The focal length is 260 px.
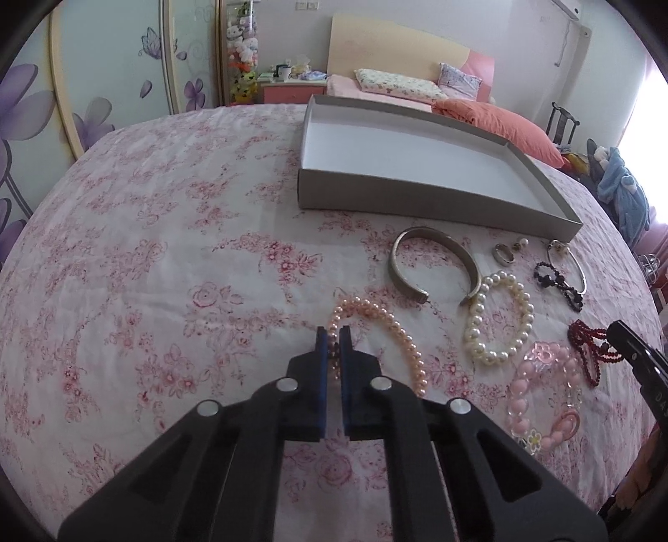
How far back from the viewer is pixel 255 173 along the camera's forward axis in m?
0.21

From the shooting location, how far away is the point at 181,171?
0.688 ft

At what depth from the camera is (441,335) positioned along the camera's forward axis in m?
0.14

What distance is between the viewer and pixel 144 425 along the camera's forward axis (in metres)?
0.09

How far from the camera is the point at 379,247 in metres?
0.17

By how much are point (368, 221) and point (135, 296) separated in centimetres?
17.3

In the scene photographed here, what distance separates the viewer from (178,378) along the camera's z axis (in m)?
0.11

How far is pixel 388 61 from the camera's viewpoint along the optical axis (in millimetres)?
1490

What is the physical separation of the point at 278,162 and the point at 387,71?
207.3 cm

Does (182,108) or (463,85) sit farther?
(463,85)

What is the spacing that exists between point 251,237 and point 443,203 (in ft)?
0.47

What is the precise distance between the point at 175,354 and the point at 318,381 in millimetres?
89

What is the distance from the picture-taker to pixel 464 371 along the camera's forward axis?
0.12 metres

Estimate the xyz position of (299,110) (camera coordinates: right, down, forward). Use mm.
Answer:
(-50, -241, 325)

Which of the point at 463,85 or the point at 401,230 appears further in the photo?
the point at 463,85

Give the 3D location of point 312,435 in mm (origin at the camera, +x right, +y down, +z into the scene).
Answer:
(-6, 45, 60)

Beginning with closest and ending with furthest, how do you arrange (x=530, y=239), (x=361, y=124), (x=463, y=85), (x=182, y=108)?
(x=530, y=239) < (x=361, y=124) < (x=182, y=108) < (x=463, y=85)

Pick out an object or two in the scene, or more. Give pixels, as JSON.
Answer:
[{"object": "pink pearl bracelet", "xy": [388, 329]}]
